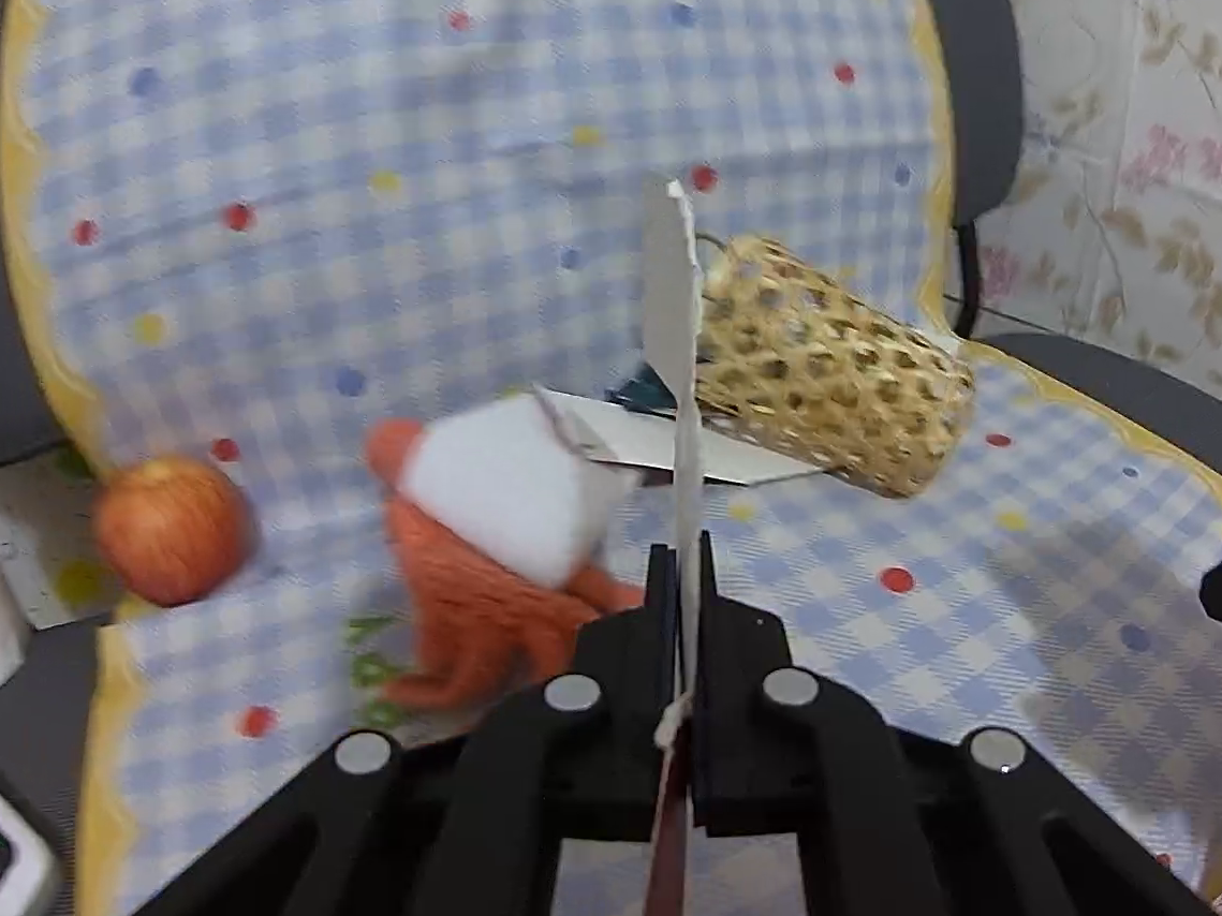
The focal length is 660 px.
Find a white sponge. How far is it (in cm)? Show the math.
Position in the image: (494, 471)
Edge pixels: (434, 422), (599, 541)
Apparent size = sqrt((599 - 434)^2 + (541 - 422)^2) = 203 px
True size ≈ 7.4 cm
Depth = focal length * true size / apparent size = 660 * 7.4 / 203 = 24.1 cm
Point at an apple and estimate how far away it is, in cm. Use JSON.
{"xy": [172, 523], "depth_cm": 23.2}
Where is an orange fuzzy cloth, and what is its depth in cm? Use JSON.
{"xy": [482, 616], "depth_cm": 19.4}
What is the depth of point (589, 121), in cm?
32.1
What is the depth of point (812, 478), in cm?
32.0
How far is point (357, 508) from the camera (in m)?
0.328
